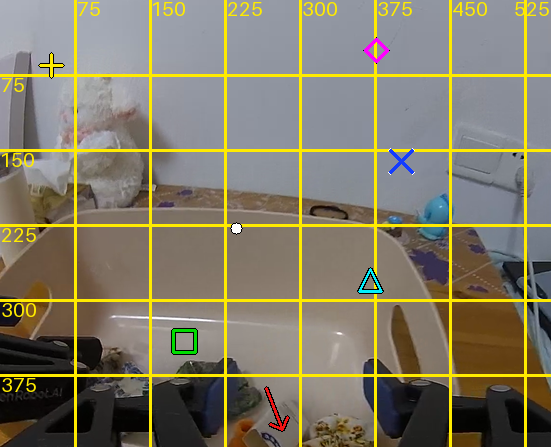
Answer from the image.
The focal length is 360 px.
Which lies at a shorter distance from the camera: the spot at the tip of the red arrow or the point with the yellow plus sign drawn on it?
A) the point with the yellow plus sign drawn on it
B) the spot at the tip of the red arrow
B
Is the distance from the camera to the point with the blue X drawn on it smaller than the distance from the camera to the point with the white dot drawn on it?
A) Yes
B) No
B
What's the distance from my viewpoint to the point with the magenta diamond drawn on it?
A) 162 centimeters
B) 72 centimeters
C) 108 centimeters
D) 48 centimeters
D
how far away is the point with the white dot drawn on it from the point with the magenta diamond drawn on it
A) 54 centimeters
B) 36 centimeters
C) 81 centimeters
B
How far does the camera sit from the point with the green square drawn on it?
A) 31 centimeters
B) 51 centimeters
A
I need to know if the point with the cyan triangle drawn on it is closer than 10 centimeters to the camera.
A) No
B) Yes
A
